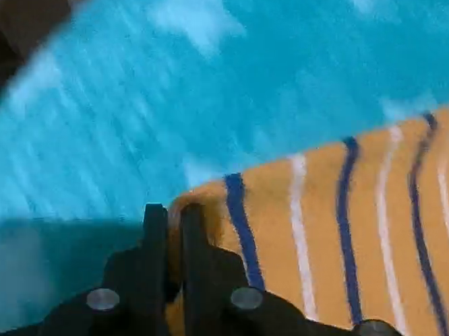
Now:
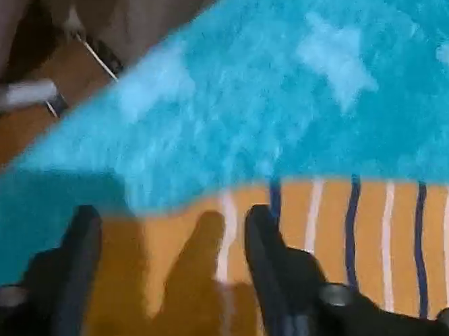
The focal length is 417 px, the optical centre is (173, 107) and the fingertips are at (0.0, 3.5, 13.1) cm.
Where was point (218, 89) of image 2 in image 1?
[82, 70]
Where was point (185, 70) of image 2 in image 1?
[54, 62]
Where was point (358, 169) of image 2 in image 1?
[233, 109]
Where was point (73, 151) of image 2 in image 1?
out of view
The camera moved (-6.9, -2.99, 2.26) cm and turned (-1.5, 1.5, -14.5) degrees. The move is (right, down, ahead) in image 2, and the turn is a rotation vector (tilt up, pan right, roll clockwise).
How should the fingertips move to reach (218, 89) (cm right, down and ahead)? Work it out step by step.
Same point in image 1: (82, 70)
Lens distortion: small
Corrected for the turn = (82, 70) rotated by (1.5, -1.5, 14.5) degrees = (84, 36)
Shift in x = 84 - 218 = -134 px
Pixels from centre = 84 - 173 = -89 px
Depth = (focal length * move right - pixels from centre * move ahead) / shift = (417 * (-6.9) - (-89) * 2.26) / (-134) = (-2877.3 - (-201.14)) / (-134) = -2676.16 / (-134) = 20.0 cm
Right of the camera = (x - centre x) * depth / focal length = (218 - 173) * 20.0 / 417 = 2.2 cm
Down from the camera = (y - centre y) * depth / focal length = (89 - 107) * 20.0 / 417 = -0.9 cm
Offset = (right, down, depth) - fingertips = (2.2, -0.9, 20.0) - (0.0, 3.5, 13.1) = (2.2, -4.4, 6.9) cm
Between the fingers? no
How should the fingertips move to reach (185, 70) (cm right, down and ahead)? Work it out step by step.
Same point in image 1: (54, 62)
Lens distortion: small
Corrected for the turn = (54, 62) rotated by (1.5, -1.5, 14.5) degrees = (58, 21)
Shift in x = 58 - 185 = -127 px
Pixels from centre = 58 - 173 = -115 px
Depth = (focal length * move right - pixels from centre * move ahead) / shift = (417 * (-6.9) - (-115) * 2.26) / (-127) = (-2877.3 - (-259.9)) / (-127) = -2617.4 / (-127) = 20.6 cm
Right of the camera = (x - centre x) * depth / focal length = (185 - 173) * 20.6 / 417 = 0.6 cm
Down from the camera = (y - centre y) * depth / focal length = (70 - 107) * 20.6 / 417 = -1.8 cm
Offset = (right, down, depth) - fingertips = (0.6, -1.8, 20.6) - (0.0, 3.5, 13.1) = (0.6, -5.3, 7.5) cm
Between the fingers? no
